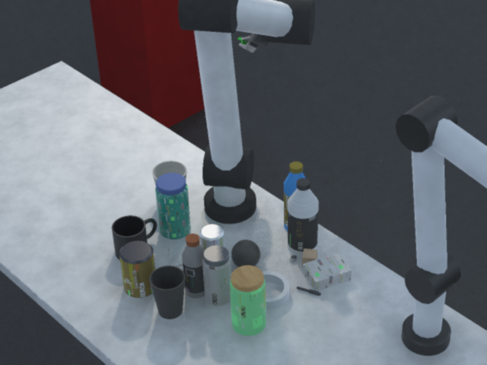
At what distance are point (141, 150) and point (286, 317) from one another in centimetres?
71.7

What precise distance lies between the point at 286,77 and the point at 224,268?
252.5 centimetres

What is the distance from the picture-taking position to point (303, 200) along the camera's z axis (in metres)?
2.301

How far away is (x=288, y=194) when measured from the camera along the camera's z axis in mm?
2385

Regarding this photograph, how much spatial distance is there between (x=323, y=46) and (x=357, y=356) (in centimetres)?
287.0

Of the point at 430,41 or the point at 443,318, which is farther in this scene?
the point at 430,41

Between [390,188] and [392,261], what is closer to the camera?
[392,261]

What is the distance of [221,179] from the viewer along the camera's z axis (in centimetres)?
241.6

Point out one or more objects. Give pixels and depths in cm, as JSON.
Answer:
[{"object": "bottle", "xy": [193, 267], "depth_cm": 223.1}, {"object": "box", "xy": [326, 271], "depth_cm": 230.1}]

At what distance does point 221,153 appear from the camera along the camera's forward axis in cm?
236.2

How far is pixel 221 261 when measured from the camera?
218.6cm

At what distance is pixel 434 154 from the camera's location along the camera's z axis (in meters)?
1.880

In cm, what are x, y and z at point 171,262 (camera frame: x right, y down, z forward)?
(-16.5, 18.4, 237.7)

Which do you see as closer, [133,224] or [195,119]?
[133,224]

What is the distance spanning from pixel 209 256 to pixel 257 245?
247 mm

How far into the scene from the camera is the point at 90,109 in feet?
9.482

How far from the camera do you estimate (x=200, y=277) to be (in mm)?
2254

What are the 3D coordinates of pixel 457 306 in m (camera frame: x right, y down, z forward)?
(0.718, 0.417, 3.475)
